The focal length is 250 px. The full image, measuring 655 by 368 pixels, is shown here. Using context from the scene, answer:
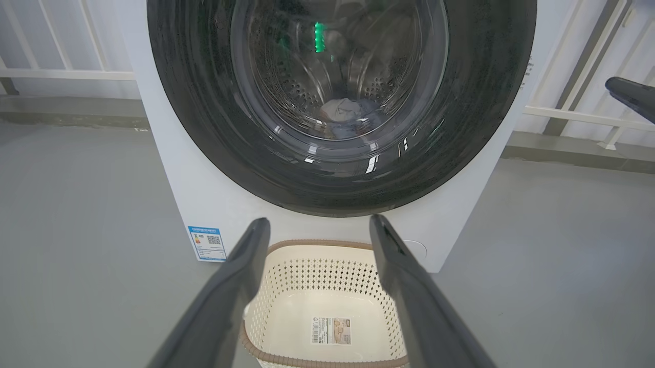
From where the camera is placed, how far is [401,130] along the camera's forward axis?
41.4 cm

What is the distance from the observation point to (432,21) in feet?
1.091

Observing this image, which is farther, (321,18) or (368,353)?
(368,353)

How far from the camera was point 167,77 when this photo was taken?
33.2cm

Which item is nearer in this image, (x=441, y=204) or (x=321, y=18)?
(x=321, y=18)

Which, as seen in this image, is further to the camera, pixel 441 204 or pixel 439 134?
pixel 441 204

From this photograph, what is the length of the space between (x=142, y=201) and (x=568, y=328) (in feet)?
3.789

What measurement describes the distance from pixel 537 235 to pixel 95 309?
1.178 metres

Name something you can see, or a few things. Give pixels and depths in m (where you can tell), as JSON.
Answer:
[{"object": "clothes", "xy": [344, 109]}, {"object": "white railing", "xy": [66, 74], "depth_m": 1.049}]

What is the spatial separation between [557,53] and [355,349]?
1.475m

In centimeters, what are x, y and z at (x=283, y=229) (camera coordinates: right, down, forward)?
(-8.7, 10.7, 52.3)

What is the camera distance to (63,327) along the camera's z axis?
0.450 meters

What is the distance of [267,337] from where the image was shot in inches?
18.25

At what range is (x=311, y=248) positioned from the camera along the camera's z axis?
510 millimetres

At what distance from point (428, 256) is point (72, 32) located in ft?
5.051

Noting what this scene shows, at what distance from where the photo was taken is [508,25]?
28.2cm

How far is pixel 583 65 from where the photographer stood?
44.33 inches

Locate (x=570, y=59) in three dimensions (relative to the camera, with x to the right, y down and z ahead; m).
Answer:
(1.166, -0.566, 1.120)
